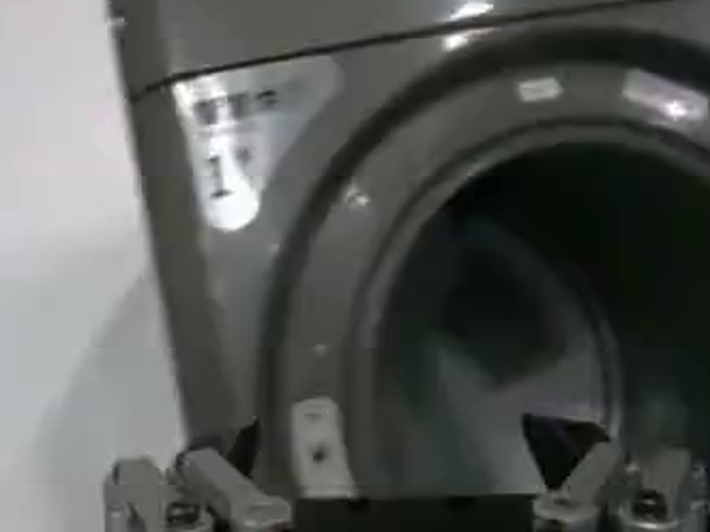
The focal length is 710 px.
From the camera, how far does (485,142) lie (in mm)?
566

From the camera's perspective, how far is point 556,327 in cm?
61.3

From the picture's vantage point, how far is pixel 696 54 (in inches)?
23.91

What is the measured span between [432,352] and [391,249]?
0.10 meters

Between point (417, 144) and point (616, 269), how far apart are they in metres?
0.23

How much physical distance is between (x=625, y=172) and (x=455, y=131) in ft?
0.52

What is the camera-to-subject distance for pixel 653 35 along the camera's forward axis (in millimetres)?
602

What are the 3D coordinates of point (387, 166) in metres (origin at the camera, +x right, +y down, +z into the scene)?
(0.025, -0.076, 0.542)

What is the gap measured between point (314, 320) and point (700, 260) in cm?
35.5

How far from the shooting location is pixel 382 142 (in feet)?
1.81

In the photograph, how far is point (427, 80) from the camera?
570mm

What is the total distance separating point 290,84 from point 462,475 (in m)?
0.34

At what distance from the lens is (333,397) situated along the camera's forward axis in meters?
0.52

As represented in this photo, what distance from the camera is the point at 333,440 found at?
50.9cm

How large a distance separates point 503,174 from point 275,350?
9.68 inches

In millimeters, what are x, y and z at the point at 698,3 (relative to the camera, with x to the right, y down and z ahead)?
(308, -236, 628)

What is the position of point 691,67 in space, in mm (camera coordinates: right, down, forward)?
(292, -172, 607)

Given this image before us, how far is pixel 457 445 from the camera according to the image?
570 mm
